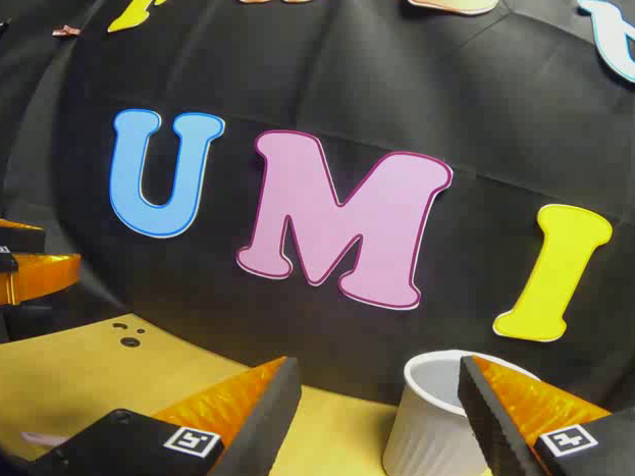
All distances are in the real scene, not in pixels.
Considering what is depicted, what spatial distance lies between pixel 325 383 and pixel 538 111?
71.4 centimetres

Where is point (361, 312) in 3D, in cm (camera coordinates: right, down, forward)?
(7.4, 15.0, 56.2)

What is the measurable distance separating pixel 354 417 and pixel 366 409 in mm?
45

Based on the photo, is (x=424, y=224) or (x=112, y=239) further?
(x=112, y=239)

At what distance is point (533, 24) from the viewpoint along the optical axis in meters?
0.35

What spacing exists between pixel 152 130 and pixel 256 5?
34.8 cm

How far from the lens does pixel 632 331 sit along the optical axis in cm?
40.9

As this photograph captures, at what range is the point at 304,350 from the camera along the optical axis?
0.62 meters

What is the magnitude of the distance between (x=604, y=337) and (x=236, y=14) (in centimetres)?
103.9

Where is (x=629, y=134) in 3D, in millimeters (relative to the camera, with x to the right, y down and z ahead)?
(539, -206, 347)

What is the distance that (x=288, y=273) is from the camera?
58.1 centimetres

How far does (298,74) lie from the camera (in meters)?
0.49

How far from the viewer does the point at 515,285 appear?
18.65 inches

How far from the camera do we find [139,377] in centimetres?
56.1

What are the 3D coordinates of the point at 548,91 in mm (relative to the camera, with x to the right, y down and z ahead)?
(365, -273, 379)

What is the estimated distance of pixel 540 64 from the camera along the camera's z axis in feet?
1.22

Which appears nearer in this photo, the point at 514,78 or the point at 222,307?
the point at 514,78

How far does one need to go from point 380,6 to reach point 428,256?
0.51 m

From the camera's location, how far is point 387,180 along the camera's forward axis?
1.590 ft

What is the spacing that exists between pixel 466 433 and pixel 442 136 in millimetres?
471
